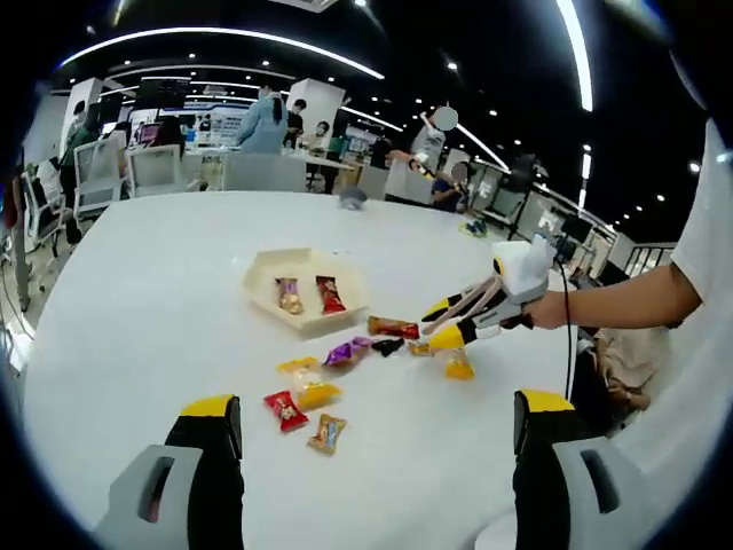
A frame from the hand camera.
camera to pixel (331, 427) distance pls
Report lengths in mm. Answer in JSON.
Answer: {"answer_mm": 210}
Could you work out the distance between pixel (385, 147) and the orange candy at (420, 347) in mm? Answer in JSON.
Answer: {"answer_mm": 5282}
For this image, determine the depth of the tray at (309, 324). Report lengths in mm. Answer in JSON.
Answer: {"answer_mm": 317}
